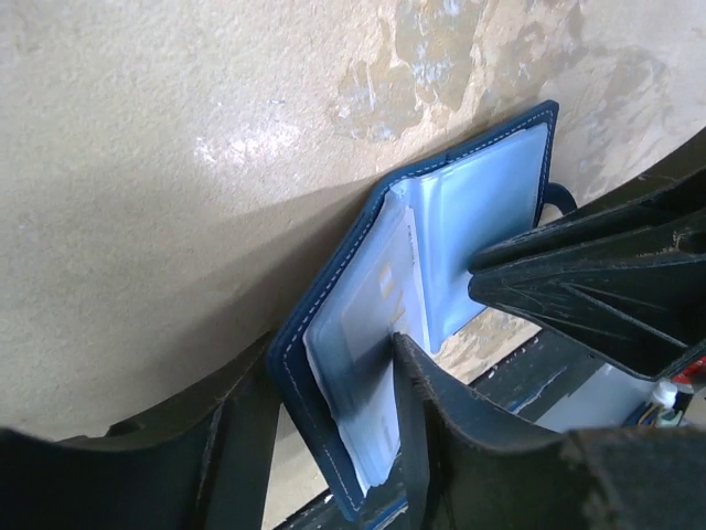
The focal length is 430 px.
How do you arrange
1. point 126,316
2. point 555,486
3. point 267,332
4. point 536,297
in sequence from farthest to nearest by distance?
point 536,297 → point 267,332 → point 126,316 → point 555,486

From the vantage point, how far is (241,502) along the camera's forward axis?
9.1 cm

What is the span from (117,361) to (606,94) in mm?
240

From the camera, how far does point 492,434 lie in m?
0.065

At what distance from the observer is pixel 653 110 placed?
0.253m

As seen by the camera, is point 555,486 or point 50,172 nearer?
point 555,486

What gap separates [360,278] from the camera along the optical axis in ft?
0.400

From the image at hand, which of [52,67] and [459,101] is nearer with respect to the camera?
[52,67]

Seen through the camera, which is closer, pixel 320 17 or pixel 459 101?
pixel 320 17

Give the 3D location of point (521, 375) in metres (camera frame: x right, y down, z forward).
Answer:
(0.117, 0.078, 0.310)

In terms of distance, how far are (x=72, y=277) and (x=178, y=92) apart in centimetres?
5.1

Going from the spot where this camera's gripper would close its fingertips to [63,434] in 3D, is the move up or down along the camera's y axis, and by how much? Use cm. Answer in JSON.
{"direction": "down", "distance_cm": 2.2}

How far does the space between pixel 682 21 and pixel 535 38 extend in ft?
0.423

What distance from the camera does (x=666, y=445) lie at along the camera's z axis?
0.105ft

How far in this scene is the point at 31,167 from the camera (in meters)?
0.087

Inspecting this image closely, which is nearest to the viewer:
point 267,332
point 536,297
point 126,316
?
point 126,316

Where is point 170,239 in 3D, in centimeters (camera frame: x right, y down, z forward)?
(-5.0, -0.8, 11.2)

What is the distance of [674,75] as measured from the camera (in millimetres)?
248

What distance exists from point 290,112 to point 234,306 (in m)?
0.060

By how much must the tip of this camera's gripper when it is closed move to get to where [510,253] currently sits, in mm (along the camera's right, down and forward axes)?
(72, -31, 33)

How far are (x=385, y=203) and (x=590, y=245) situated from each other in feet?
0.259

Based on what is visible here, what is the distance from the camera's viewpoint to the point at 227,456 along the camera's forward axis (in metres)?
0.081

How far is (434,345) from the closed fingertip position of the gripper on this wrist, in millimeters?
68

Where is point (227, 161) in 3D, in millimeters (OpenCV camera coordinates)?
(-34, -28, 112)

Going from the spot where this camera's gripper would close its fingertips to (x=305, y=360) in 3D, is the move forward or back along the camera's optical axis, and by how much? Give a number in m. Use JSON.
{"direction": "back", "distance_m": 0.041}

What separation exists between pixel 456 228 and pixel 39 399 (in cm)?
14.5

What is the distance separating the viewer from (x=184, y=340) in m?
0.128
